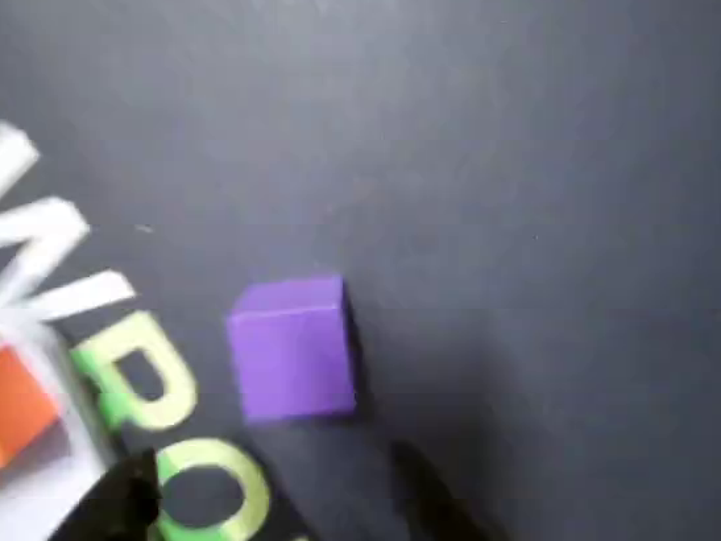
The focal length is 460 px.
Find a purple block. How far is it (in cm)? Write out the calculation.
Pixel: (286, 326)
Endpoints: (233, 355), (347, 343)
Size in the image = √((347 − 233)² + (355 − 343)²) = 115 px
Physical size ≈ 2.3 cm
Depth = focal length × physical size ÷ size in the image = 460 × 2.3 ÷ 115 = 9.2 cm
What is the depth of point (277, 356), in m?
0.093
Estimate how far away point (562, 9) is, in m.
0.097
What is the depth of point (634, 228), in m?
0.108
